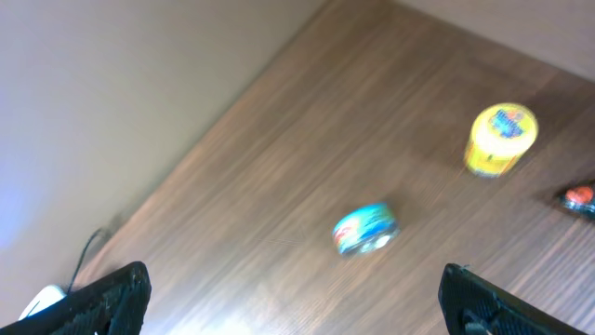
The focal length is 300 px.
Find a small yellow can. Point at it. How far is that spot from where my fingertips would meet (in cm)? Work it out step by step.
Where the fingertips would meet: pixel (294, 277), depth ≈ 9.5 cm
Small yellow can: pixel (503, 138), depth ≈ 30.9 cm
Ahead = object depth - fingertip depth = 30.9 - 9.5 = 21.4 cm
Right of the fingertips ≈ 21.6 cm
Down from the fingertips ≈ -6.4 cm
Straight-line distance = sqrt(ahead^2 + right^2 + down^2) = sqrt(21.4^2 + 21.6^2 + (-6.4)^2) = 31.1 cm
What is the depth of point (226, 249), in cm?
49.1
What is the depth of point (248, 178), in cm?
52.5
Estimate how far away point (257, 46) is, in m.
0.567
